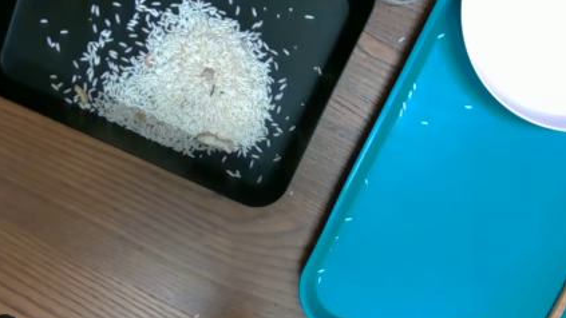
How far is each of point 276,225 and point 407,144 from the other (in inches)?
4.87

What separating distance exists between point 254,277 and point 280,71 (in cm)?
17.4

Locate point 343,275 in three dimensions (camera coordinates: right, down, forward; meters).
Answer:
(0.051, 0.100, 0.373)

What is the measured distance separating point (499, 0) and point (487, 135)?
0.326 feet

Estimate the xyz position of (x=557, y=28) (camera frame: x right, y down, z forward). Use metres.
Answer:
(0.201, -0.096, 0.351)

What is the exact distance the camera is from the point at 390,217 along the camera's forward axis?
0.368 meters

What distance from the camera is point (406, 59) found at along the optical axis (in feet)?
1.161

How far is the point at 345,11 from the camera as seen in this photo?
1.130 feet

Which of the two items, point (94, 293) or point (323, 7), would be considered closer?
point (323, 7)

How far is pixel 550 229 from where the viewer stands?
1.227 feet

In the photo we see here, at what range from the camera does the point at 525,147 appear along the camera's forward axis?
1.195 ft

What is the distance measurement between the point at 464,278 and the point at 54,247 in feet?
1.167

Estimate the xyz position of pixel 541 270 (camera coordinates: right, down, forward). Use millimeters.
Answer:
(213, 93, 379)

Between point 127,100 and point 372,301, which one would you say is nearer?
point 127,100

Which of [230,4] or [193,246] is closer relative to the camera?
[230,4]

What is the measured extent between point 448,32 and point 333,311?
0.243m

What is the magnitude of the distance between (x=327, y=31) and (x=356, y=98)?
56 mm

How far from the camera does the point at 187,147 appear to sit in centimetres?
35.1

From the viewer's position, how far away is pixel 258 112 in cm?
34.9

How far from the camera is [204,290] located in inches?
14.66

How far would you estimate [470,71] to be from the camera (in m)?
0.354
